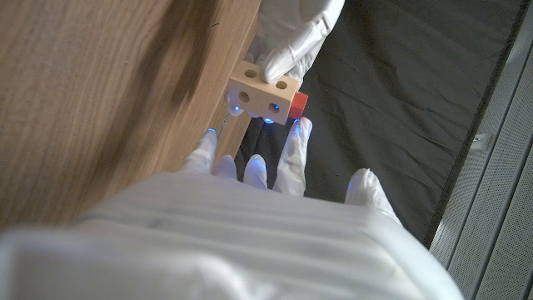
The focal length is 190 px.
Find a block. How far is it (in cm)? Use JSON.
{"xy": [263, 98], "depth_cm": 17.1}
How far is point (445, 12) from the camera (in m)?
0.73
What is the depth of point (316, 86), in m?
0.74
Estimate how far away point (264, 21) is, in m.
0.23
